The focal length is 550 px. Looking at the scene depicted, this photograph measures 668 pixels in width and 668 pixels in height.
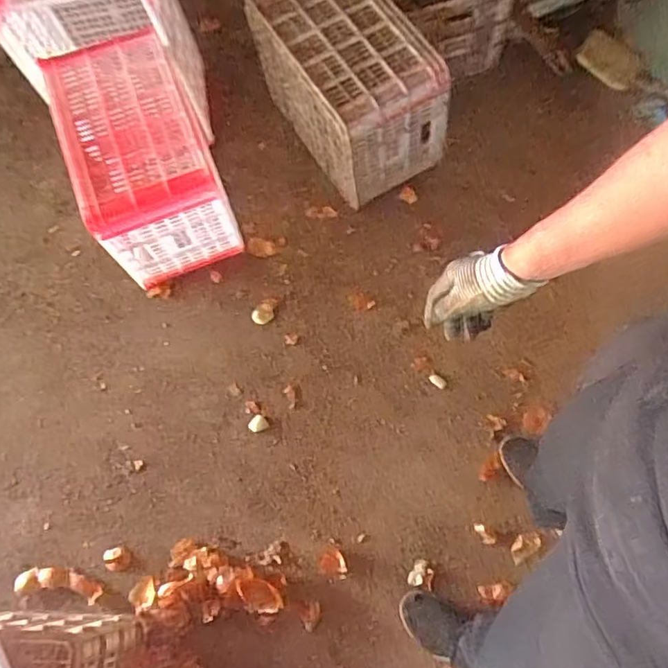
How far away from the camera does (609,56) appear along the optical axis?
1.774 metres

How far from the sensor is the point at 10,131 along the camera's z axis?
1.784 metres

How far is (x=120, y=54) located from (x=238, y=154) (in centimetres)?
38.5

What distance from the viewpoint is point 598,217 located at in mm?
501

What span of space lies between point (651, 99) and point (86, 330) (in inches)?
74.06

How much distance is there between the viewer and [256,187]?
5.617ft

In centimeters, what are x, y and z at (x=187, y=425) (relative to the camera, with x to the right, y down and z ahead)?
(-37.8, 23.9, 144.4)

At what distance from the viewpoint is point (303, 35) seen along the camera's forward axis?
1482 millimetres

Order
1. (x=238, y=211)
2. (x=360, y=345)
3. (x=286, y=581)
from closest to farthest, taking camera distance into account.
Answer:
1. (x=286, y=581)
2. (x=360, y=345)
3. (x=238, y=211)

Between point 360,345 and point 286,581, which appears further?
point 360,345

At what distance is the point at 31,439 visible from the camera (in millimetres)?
1457

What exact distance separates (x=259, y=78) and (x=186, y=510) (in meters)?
1.259

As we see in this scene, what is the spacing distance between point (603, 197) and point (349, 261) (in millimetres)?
1097

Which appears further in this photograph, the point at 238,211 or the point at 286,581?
the point at 238,211

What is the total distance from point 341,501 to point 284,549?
17.3 cm

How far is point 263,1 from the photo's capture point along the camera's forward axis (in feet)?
4.968

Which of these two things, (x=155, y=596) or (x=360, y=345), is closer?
(x=155, y=596)

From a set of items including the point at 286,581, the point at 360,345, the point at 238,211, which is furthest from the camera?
the point at 238,211

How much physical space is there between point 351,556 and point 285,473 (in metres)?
0.257

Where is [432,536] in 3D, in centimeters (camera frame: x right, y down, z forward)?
(23.4, 48.4, 127.5)

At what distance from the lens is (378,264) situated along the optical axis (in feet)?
5.138

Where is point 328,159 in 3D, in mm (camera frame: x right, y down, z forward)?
(-12, -488, 1591)

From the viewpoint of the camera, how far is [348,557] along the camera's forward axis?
1.261 metres
